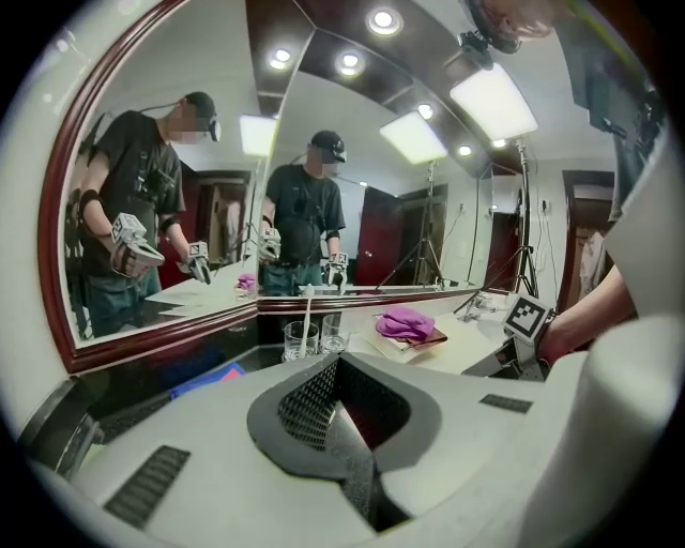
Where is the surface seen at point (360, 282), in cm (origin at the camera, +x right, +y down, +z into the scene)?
(30.3, 13.1, 205.4)

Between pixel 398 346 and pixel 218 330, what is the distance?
0.42 metres

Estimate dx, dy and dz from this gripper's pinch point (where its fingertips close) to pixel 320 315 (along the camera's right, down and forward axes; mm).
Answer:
(-53, 68, 327)

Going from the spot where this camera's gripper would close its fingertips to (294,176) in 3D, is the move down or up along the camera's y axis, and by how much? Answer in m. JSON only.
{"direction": "up", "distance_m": 0.649}

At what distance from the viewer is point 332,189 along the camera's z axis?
1.01 metres

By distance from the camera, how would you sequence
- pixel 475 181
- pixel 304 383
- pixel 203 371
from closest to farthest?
pixel 304 383, pixel 203 371, pixel 475 181

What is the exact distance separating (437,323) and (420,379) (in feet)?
2.44

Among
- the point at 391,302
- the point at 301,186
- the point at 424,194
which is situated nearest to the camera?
the point at 391,302

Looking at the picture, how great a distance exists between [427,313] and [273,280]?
0.88m

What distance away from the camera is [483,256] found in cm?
121.0

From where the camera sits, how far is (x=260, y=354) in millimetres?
352

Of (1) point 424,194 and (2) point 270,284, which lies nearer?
(2) point 270,284

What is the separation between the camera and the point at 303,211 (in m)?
0.96

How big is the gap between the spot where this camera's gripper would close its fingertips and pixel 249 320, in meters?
0.33

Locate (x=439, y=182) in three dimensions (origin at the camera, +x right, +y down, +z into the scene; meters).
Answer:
(1.178, -1.029, 1.518)

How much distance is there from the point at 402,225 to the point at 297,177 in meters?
1.79

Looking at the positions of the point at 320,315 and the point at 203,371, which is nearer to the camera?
the point at 203,371

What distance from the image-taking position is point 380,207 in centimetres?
198.3

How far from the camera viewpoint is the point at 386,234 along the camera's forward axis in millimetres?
2110

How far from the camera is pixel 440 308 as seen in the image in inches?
28.17

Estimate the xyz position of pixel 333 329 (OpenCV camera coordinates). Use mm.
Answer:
(-8, 139, 375)

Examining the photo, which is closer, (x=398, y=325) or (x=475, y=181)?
(x=398, y=325)

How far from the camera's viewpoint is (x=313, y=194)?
0.95m

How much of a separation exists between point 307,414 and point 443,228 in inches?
76.36

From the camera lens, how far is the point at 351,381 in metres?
0.09

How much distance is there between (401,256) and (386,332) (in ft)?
6.96

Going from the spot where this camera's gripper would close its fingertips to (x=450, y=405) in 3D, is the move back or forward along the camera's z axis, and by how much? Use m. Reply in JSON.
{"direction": "back", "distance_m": 0.068}
